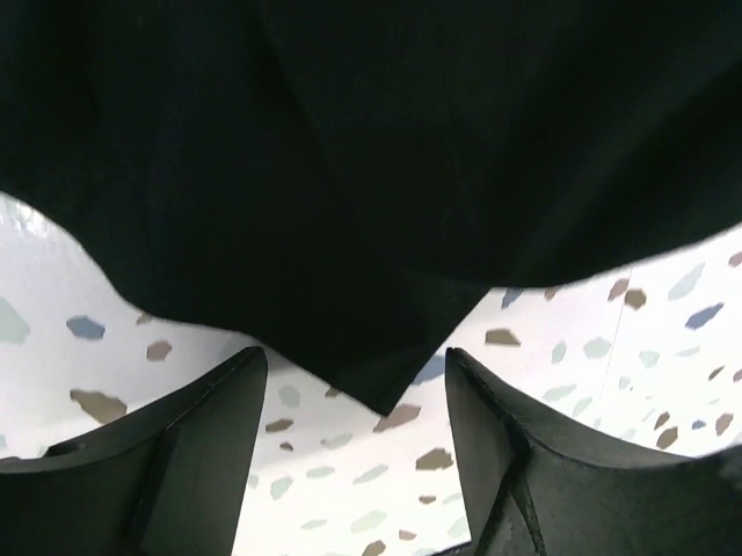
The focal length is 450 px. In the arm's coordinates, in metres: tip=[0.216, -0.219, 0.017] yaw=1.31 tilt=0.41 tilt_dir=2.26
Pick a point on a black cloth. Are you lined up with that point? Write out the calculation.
Black cloth: pixel (315, 178)
Where the gripper would land: (348, 340)
Error right in the image ≈ -0.008 m
Error up in the image ≈ 0.058 m
Image right, in the arm's axes = (cos(yaw), sin(yaw)) = (cos(1.31), sin(1.31)) = (0.258, 0.966)
Image up, in the arm's axes = (-sin(yaw), cos(yaw)) = (-0.966, 0.258)
Move = error right × image right + error up × image up = -0.008 × (0.258, 0.966) + 0.058 × (-0.966, 0.258) = (-0.058, 0.007) m
Target = tip + move = (0.216, -0.219) + (-0.058, 0.007) = (0.158, -0.212) m
Distance to move = √((-0.058)² + 0.007²) = 0.058 m
Lined up (within 0.02 m)? 0.058 ≥ 0.02, so no
